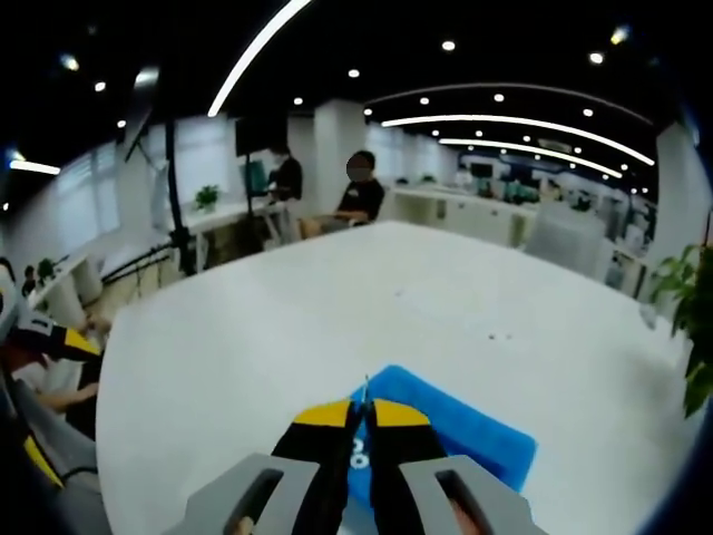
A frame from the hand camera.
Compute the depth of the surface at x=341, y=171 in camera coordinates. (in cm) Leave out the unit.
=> 334.0
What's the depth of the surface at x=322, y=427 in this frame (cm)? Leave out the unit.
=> 7.4
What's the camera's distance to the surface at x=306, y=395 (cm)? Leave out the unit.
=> 25.1
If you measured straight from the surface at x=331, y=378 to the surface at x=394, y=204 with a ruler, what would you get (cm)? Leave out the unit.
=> 315.2
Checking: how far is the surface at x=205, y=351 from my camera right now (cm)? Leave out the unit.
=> 30.5
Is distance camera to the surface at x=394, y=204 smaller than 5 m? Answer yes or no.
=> yes
